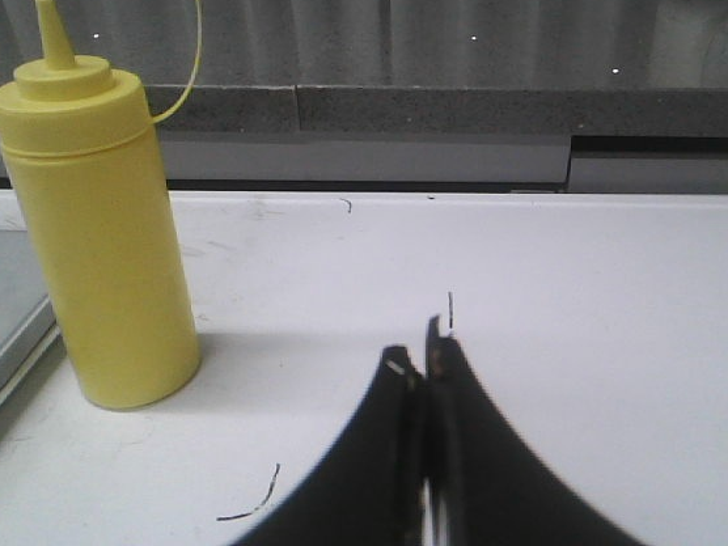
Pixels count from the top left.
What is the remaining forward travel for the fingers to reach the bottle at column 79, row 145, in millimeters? 164 millimeters forward.
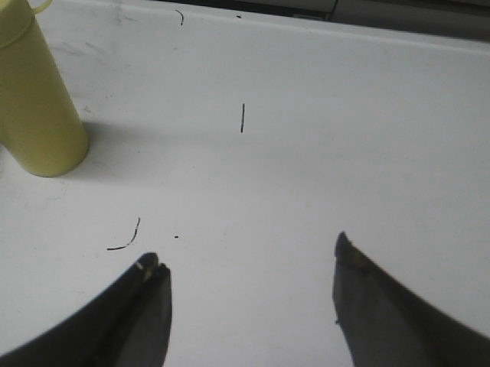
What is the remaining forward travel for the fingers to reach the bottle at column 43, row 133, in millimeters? 186 millimeters forward.
